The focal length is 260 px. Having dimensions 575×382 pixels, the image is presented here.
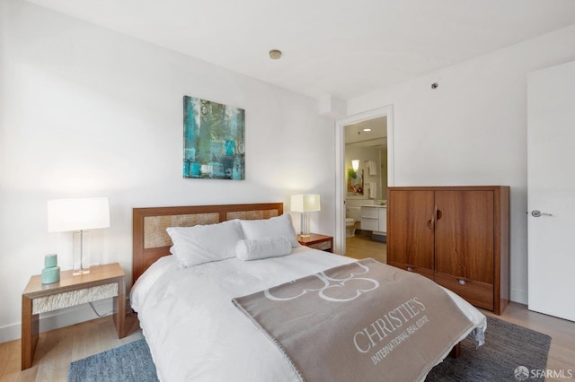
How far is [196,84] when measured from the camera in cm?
296

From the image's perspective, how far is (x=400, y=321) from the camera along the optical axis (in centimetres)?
144

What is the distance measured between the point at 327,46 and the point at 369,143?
4.64 metres

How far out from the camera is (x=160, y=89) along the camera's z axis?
273 centimetres

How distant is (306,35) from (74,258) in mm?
2895

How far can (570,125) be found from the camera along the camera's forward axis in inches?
92.9

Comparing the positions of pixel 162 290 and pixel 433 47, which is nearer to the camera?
pixel 162 290

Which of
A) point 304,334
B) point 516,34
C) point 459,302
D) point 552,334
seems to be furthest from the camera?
point 516,34

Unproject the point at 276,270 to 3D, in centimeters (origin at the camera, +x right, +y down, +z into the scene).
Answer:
(-9, 62, 204)

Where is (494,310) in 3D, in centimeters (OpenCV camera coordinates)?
(197, 114, 252)

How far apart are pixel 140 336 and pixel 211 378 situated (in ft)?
5.03

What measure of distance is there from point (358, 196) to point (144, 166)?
5715mm

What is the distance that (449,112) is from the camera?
128 inches

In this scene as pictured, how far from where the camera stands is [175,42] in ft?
8.77

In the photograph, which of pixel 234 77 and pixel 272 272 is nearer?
pixel 272 272

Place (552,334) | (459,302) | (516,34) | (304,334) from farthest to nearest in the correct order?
(516,34) > (552,334) > (459,302) > (304,334)

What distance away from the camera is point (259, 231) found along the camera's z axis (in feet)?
8.83

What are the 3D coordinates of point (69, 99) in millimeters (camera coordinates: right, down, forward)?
(-1873, -784, 2271)

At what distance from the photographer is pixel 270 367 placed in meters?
0.99

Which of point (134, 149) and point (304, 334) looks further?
point (134, 149)

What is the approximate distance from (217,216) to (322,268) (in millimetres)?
1445

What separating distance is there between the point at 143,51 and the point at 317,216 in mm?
3047

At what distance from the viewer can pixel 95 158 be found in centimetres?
238
